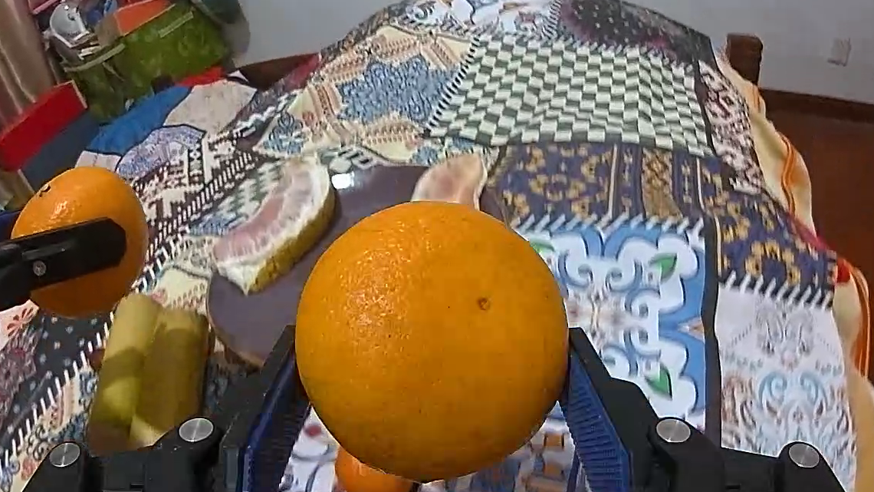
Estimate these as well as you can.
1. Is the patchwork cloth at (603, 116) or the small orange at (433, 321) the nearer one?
The small orange
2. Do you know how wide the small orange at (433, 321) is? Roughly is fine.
Approx. 6 centimeters
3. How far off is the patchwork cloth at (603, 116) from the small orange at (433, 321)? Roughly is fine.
Approx. 39 centimeters
